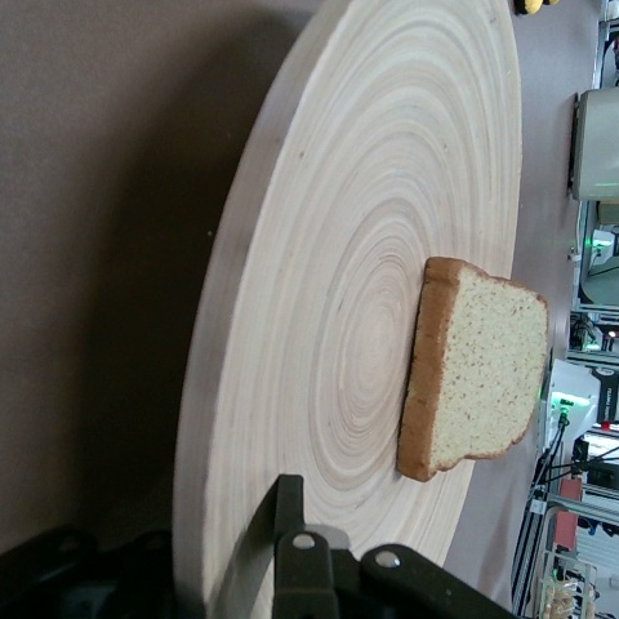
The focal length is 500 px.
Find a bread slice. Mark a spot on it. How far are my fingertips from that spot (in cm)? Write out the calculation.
Where the fingertips would meet: pixel (258, 504), depth ≈ 16.4 cm
Bread slice: pixel (480, 353), depth ≈ 27.8 cm
Ahead = object depth - fingertip depth = 27.8 - 16.4 = 11.4 cm
Right of the fingertips ≈ 11.6 cm
Down from the fingertips ≈ -4.1 cm
Total distance = sqrt(ahead^2 + right^2 + down^2) = sqrt(11.4^2 + 11.6^2 + (-4.1)^2) = 16.8 cm
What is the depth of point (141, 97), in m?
0.121
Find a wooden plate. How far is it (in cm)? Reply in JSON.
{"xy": [382, 161], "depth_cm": 19.8}
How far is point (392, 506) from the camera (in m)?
0.255
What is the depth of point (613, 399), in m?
1.104
